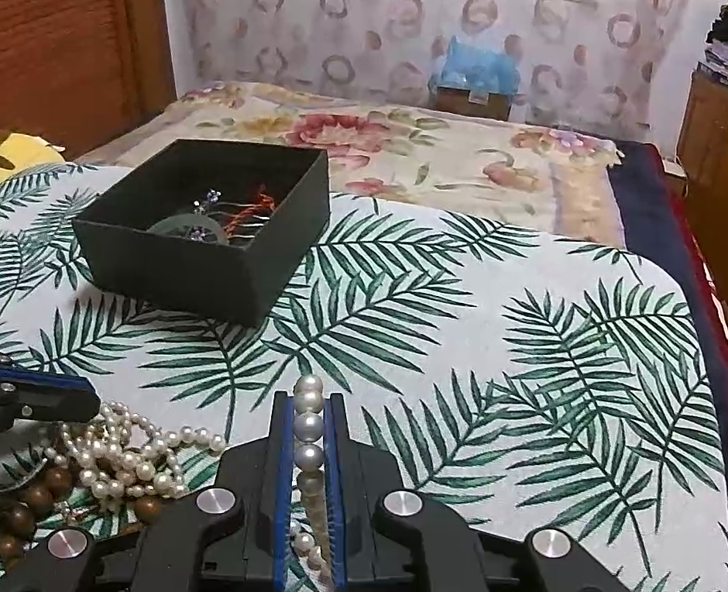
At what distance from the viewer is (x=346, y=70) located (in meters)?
2.015

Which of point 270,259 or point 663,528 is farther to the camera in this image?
point 270,259

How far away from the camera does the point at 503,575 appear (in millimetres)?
67

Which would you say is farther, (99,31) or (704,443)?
(99,31)

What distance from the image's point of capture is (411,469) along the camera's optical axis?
0.203 m

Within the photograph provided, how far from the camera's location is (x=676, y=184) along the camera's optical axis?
1.707m

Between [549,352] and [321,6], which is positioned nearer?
[549,352]

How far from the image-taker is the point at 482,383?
24.0 cm

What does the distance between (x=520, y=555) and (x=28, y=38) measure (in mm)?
1297

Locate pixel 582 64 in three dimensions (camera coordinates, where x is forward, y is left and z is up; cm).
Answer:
(170.5, -95.4, 96.2)

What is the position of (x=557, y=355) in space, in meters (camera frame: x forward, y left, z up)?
(0.255, -0.110, -0.033)

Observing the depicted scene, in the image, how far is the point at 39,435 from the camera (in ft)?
0.653

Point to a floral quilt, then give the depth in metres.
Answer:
[389, 141], 1.184 metres

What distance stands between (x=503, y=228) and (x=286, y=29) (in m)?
2.041

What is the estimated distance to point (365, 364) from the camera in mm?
249

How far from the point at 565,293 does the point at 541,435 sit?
0.376ft

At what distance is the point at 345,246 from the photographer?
1.076 feet

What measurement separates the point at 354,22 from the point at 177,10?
35.41 inches
